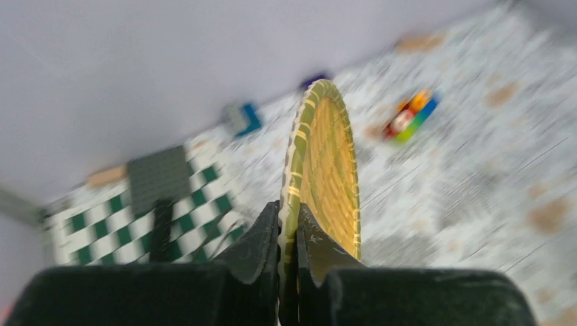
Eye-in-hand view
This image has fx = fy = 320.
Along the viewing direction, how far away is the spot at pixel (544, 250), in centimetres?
approx. 47.5 cm
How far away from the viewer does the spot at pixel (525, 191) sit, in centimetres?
approx. 52.8 cm
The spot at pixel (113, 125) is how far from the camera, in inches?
approx. 22.8 in
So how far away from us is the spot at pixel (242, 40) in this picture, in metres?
approx. 0.566 m
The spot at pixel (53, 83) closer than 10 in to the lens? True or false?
false
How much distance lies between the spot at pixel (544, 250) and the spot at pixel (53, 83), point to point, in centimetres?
approx. 78.6 cm
